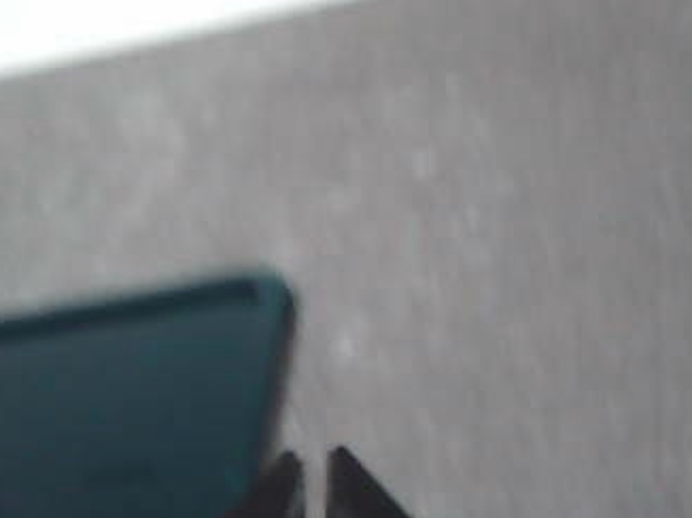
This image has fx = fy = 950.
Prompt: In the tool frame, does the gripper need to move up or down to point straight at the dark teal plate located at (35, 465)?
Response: down

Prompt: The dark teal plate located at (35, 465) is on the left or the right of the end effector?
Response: left

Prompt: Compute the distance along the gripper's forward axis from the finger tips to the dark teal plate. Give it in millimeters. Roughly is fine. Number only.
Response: 193

